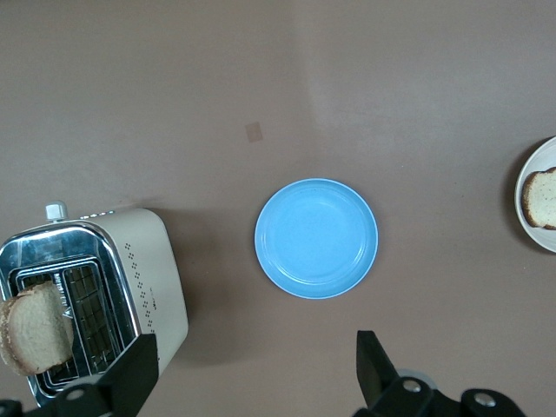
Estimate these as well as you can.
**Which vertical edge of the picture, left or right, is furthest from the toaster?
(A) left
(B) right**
B

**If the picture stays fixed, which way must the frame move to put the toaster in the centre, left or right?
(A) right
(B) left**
B

